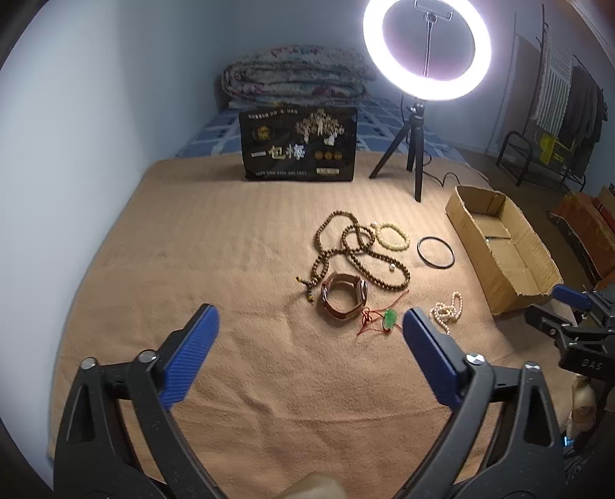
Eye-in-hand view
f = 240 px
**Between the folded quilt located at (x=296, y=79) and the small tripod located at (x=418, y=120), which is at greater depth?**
the folded quilt

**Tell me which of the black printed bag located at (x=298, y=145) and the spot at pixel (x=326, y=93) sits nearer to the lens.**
the black printed bag located at (x=298, y=145)

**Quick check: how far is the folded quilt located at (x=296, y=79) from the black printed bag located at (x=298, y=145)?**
~75.9 cm

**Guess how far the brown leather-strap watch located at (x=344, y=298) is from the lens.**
~29.9 cm

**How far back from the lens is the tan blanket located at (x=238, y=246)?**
~35.8 cm

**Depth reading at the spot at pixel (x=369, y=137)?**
~73.5 cm

